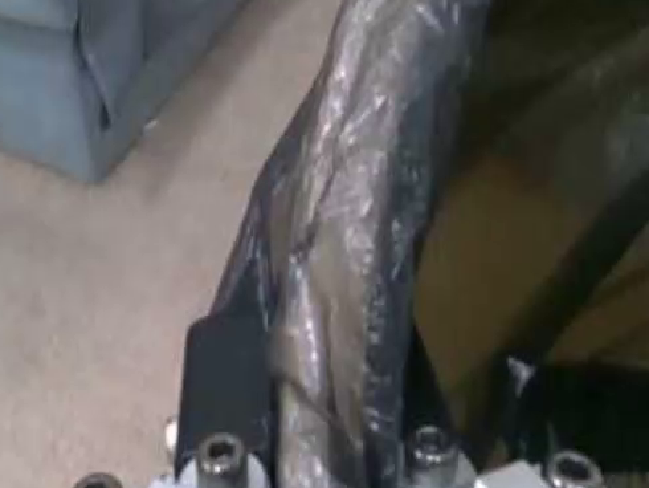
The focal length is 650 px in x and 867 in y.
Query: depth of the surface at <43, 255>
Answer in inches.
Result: 29
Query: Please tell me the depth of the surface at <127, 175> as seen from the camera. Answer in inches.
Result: 33
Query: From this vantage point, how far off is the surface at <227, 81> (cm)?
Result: 99
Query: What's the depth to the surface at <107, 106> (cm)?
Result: 72
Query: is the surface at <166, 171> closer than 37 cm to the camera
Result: no
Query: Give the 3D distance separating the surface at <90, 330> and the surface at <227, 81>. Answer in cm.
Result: 42
